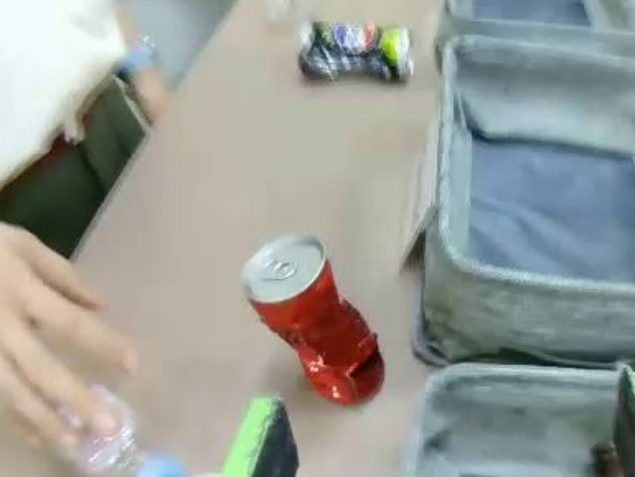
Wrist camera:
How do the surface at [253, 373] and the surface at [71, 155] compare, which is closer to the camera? the surface at [253, 373]
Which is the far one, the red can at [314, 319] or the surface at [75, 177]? the surface at [75, 177]
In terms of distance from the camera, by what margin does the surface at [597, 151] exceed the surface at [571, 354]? 178 millimetres
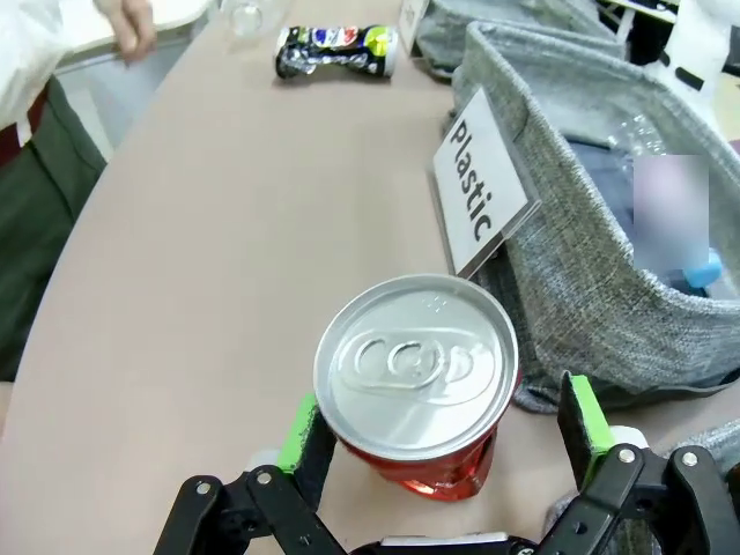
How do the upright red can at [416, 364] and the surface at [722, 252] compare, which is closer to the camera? the upright red can at [416, 364]
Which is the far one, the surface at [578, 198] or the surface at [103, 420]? the surface at [103, 420]
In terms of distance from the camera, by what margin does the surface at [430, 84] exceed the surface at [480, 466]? 245 millimetres
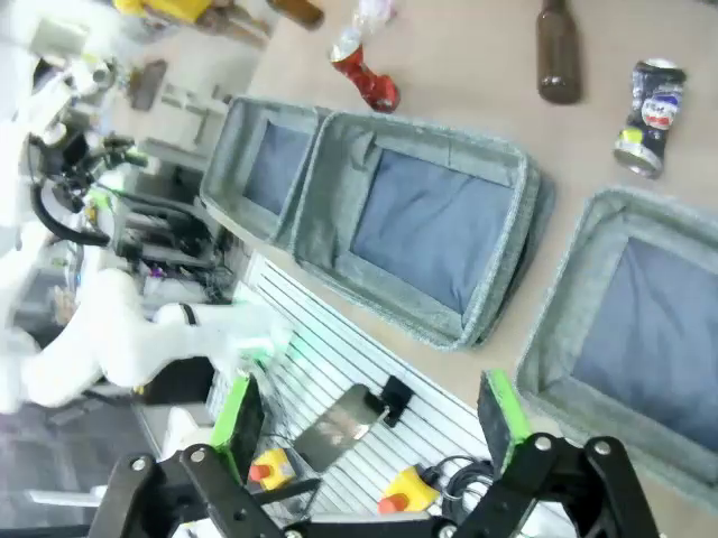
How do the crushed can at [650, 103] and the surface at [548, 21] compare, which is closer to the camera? the crushed can at [650, 103]
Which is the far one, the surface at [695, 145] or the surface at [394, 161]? the surface at [394, 161]
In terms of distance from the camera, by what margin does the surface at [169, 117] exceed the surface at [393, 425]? 1375 millimetres
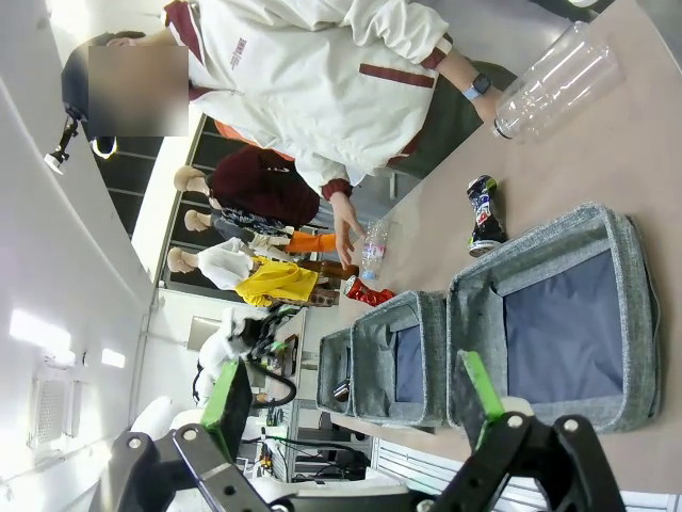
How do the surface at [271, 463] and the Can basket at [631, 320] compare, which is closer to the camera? the Can basket at [631, 320]
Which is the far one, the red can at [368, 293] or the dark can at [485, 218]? the red can
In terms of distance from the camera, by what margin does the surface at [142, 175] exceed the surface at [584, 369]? 4637 millimetres
